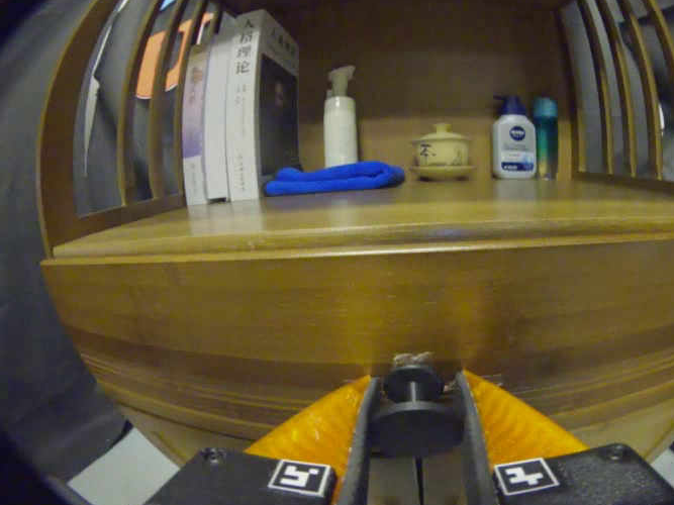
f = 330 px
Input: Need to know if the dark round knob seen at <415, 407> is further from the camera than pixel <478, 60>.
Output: No.
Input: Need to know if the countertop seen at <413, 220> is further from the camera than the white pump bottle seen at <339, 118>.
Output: No.
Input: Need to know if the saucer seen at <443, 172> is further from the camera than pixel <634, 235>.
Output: Yes.
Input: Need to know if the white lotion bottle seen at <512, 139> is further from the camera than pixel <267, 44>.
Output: Yes.
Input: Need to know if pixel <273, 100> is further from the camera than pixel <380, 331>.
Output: Yes.
